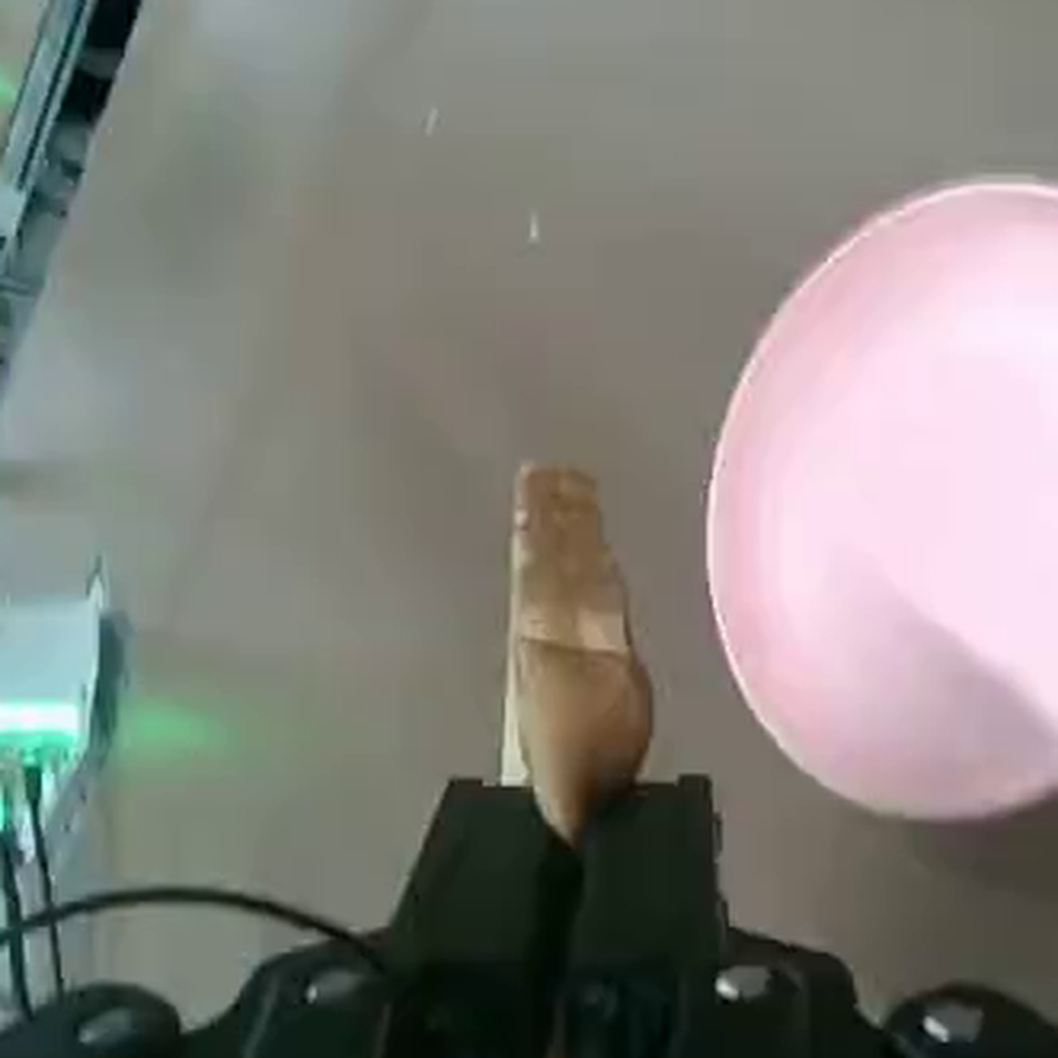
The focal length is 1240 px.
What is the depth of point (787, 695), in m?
0.421
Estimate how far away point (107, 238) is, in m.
1.398
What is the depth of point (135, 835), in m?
0.935
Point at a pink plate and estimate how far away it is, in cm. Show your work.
Position in the image: (973, 506)
Edge pixels: (973, 183), (973, 816)
Span in the image = 816 - 183 = 633 px
True span ≈ 19.6 cm
Distance = focal length * true span / span in the image = 1240 * 19.6 / 633 = 38.4 cm
